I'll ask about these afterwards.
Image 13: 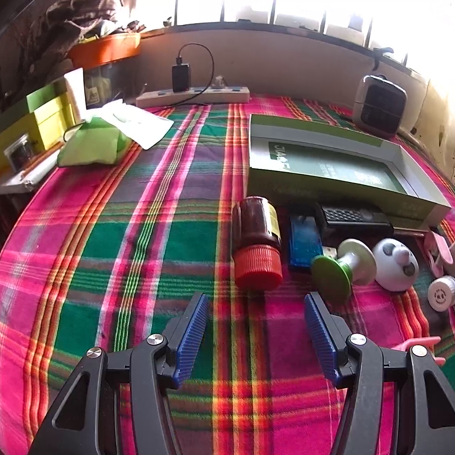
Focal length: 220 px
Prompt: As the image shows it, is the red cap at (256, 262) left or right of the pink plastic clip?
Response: left

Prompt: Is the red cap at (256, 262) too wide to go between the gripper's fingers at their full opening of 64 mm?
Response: No

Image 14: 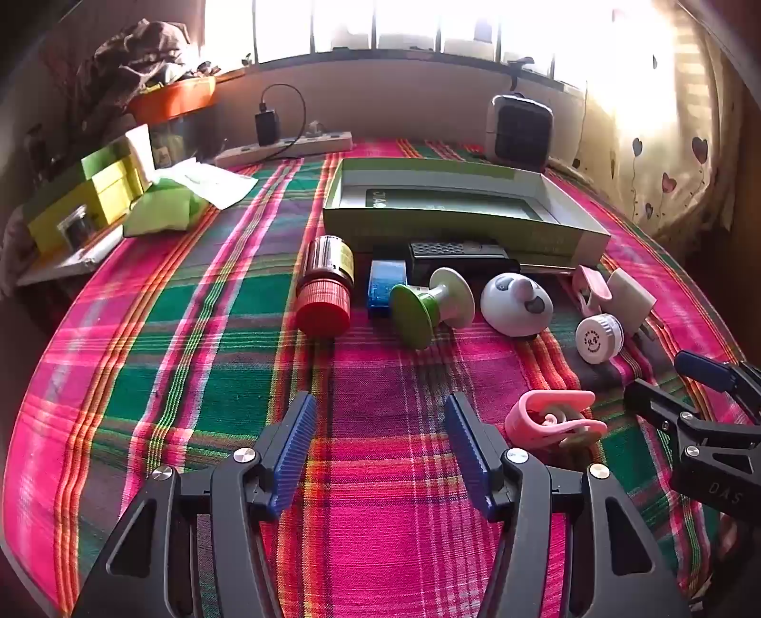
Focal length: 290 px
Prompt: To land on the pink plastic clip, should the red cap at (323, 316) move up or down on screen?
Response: down

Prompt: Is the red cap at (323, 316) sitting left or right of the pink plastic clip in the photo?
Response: left

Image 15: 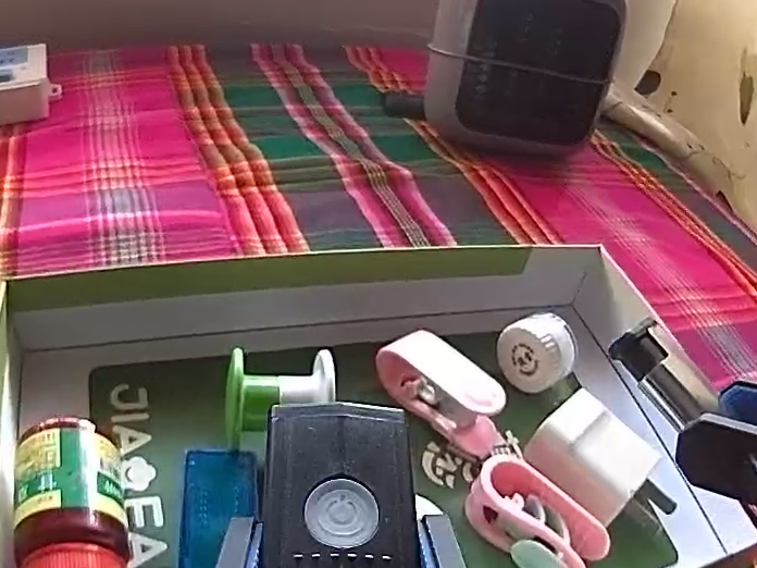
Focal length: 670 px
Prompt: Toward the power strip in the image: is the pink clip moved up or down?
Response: up

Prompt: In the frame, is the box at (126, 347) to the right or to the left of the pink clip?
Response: left

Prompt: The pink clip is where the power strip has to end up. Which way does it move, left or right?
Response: right

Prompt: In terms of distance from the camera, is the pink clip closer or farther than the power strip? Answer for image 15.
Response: closer

